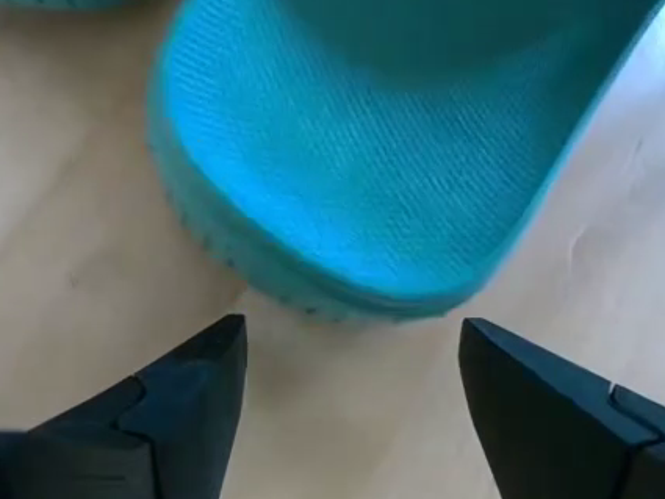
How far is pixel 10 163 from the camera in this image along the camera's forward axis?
107 millimetres

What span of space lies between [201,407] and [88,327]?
46mm

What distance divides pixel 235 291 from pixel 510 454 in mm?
66

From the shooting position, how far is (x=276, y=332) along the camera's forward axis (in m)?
0.117

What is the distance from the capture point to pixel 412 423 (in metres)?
0.122

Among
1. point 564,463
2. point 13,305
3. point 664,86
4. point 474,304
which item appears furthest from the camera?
point 664,86

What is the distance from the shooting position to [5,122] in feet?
0.355

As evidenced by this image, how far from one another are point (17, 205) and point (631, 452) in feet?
0.386

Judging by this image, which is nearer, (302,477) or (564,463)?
(564,463)

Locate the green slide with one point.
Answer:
(376, 171)

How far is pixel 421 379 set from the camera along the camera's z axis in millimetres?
125

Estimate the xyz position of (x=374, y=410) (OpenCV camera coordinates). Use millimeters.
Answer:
(10, 38, 120)

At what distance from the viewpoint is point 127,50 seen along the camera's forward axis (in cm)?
11.9

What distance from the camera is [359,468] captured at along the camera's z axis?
11.7 centimetres

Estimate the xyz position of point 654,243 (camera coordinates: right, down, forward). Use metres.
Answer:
(0.091, -0.002, 0.148)

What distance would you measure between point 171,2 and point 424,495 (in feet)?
0.444

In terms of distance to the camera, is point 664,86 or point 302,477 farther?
point 664,86

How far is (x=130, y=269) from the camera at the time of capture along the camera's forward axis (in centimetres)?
11.1
